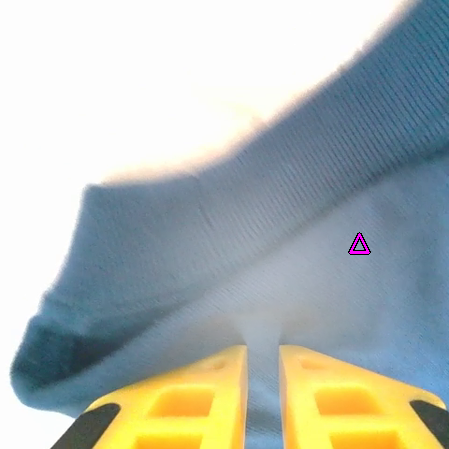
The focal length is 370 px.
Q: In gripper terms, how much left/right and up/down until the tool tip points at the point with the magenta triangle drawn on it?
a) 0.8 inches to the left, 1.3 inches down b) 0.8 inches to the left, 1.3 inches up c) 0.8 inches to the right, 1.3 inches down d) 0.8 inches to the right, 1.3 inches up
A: d
